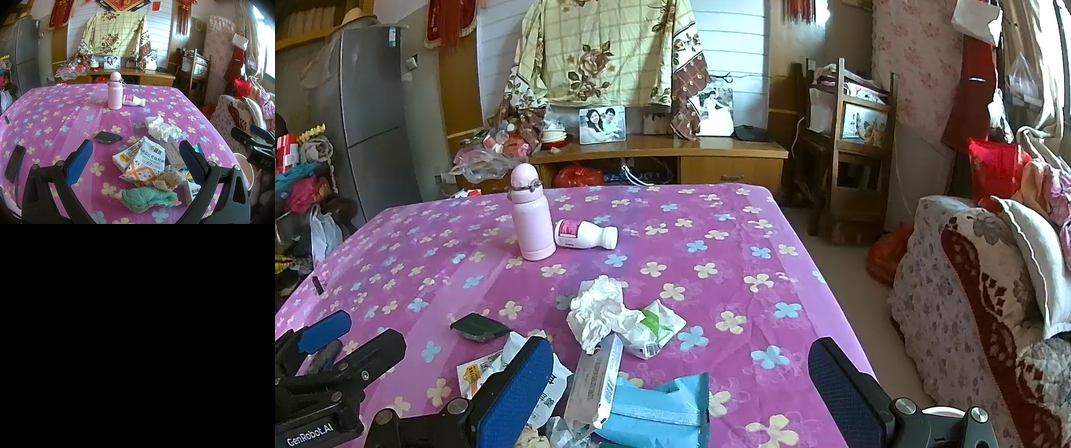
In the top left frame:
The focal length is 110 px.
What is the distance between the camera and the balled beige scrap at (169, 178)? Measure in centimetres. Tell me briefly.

Maybe 17.5cm.

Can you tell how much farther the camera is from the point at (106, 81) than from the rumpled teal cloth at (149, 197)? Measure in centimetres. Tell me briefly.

Roughly 127.5cm.

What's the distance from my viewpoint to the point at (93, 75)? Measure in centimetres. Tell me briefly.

The point at (93, 75) sits about 138.3cm away.

